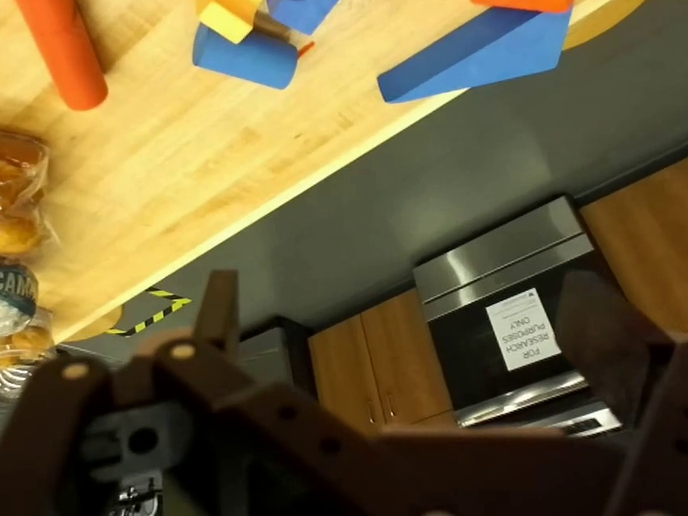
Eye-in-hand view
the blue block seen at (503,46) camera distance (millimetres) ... 472
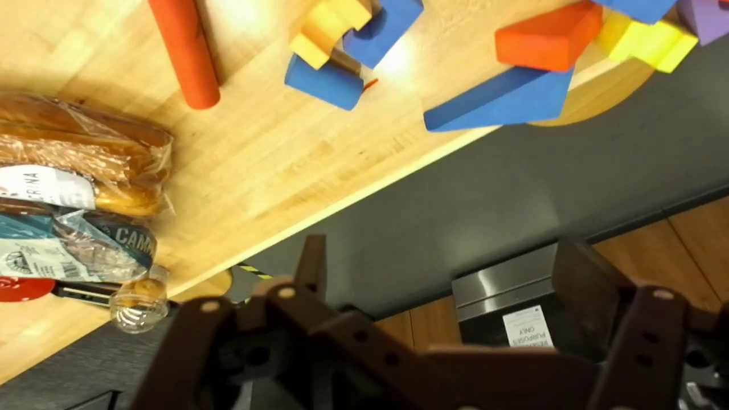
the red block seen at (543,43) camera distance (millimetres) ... 400
